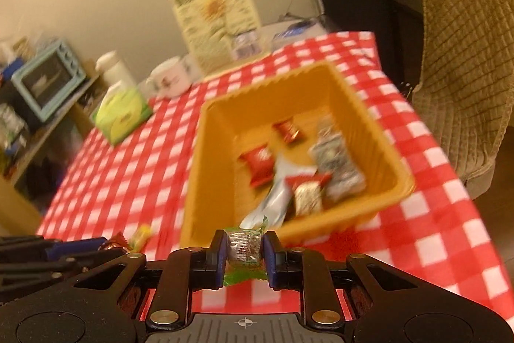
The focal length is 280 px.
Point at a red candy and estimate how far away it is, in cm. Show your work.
Location: (260, 160)
Endpoints: (250, 170), (274, 159)
Span in pixels = √((274 − 250)² + (170 − 159)²) = 26 px
True span ≈ 3.4 cm
Depth = focal length × true span / span in pixels = 280 × 3.4 / 26 = 36.6 cm
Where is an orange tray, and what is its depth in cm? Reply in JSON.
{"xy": [236, 121], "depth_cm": 44.1}
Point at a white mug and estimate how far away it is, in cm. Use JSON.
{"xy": [170, 76], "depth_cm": 63.9}
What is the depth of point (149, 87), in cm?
68.9
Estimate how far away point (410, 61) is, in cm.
173.5
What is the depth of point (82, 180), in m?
0.591
